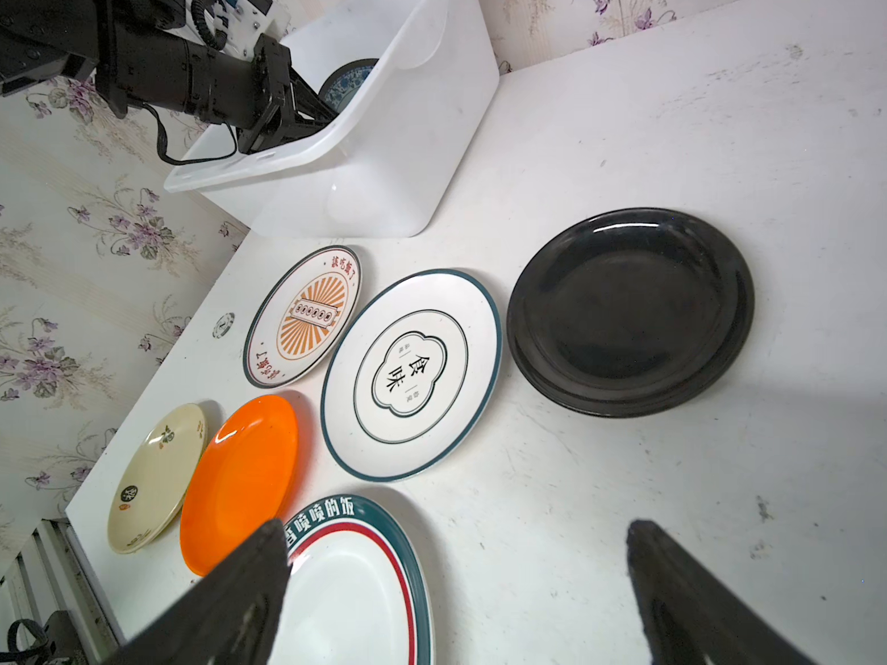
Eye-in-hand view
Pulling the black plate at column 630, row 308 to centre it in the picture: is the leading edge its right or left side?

left

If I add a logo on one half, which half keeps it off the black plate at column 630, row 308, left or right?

left

